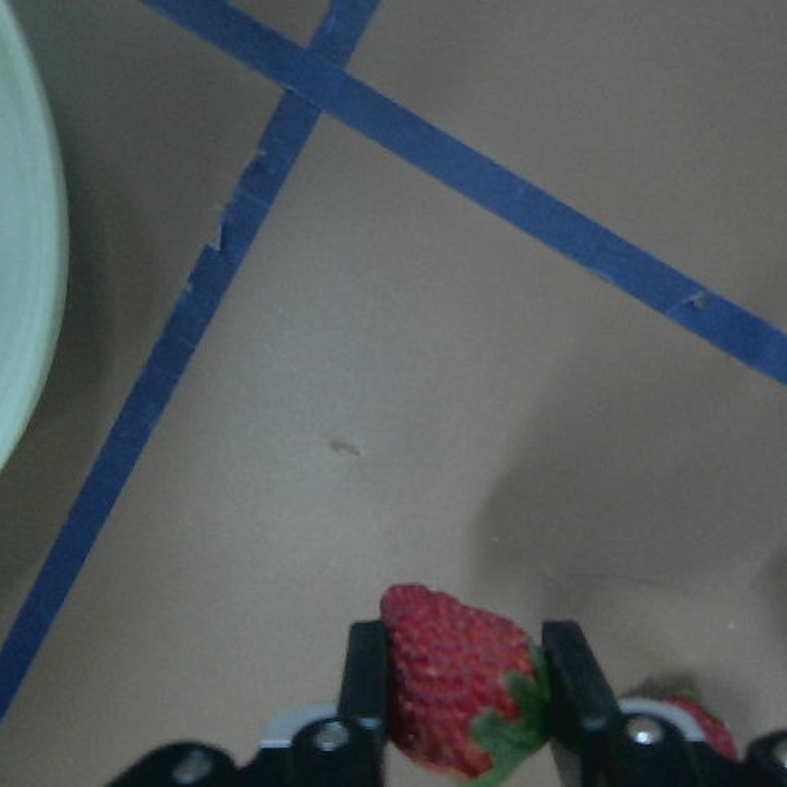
Input: Current distance from fingertips to the strawberry @ (468, 704)? Tell me briefly.
Output: Approximately 2.6 cm.
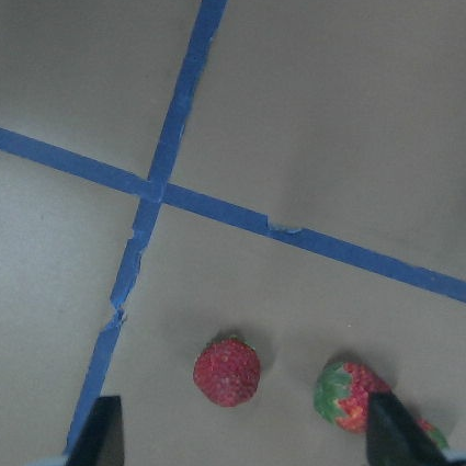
Input: Current distance from fingertips to the strawberry @ (228, 367)? Tell me briefly.
Output: Approximately 6.9 cm.
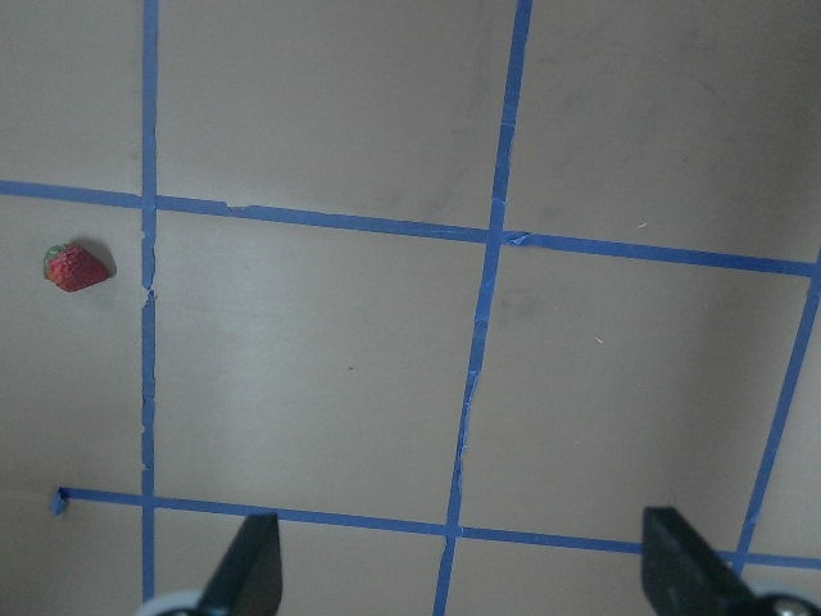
Input: Current distance from fingertips to the strawberry? Tell me briefly.
Output: Approximately 34.9 cm.
